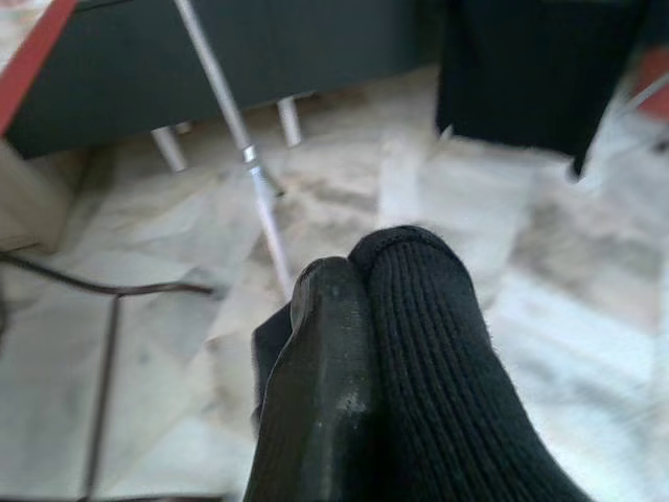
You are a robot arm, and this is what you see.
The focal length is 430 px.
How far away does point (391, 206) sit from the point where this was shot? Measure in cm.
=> 117 cm or so.
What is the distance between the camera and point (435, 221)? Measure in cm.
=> 111 cm.
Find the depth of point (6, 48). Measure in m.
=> About 0.38 m from the camera.
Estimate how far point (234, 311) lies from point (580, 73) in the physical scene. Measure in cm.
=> The distance is about 88 cm.
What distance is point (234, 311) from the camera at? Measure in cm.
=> Close to 100 cm.
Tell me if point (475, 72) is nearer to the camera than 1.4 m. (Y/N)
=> Y
